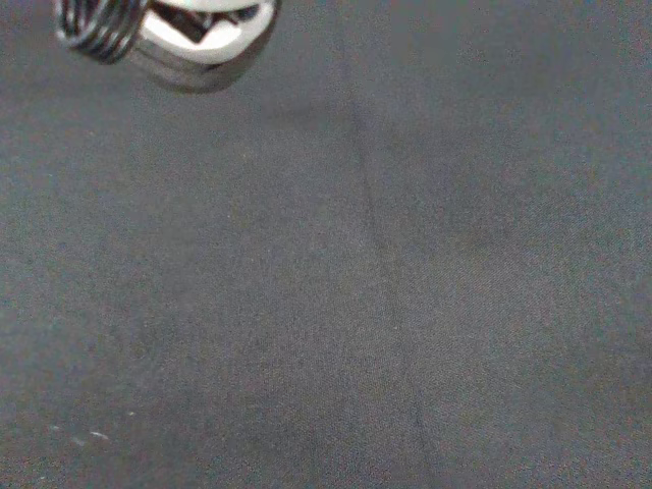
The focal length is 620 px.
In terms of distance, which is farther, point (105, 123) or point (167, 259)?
point (105, 123)

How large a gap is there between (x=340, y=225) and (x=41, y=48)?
20.5cm

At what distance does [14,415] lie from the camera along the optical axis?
0.645 ft

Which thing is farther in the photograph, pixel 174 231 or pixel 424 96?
pixel 424 96

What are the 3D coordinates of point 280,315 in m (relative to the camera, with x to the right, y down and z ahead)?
(-0.017, 0.025, 0.222)

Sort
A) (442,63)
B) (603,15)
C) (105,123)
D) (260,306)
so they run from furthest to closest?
(603,15) → (442,63) → (105,123) → (260,306)

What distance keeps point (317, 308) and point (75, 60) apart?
205mm

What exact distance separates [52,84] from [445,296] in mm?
224

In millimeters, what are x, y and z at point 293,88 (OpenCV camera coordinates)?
(-18, -79, 314)

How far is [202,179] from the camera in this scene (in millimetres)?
269

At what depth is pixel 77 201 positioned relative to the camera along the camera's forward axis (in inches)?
10.21

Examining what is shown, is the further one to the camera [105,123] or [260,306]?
[105,123]

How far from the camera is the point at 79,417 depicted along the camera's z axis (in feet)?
0.645

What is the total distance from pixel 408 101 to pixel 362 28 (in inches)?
2.82

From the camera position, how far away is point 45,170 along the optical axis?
0.893 ft

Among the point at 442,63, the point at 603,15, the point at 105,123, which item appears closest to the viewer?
the point at 105,123

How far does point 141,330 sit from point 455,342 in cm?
10.9

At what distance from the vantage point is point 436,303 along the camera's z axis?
8.89 inches

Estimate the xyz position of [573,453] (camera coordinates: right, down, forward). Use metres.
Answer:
(0.073, 0.063, 0.189)

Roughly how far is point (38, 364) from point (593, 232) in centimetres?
21.0

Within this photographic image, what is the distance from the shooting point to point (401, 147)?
0.930 feet

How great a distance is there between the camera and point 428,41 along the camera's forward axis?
13.53 inches

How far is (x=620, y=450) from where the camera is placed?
190 millimetres
